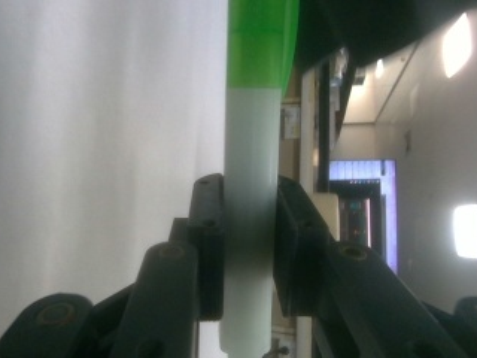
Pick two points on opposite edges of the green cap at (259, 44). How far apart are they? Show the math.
Actual size ≈ 1.6 cm
Edges: (229, 44), (294, 46)
Apparent size = sqrt((294 - 229)^2 + (46 - 44)^2) = 65 px
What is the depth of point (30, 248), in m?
0.110
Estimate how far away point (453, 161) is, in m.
3.038
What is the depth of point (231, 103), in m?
0.080
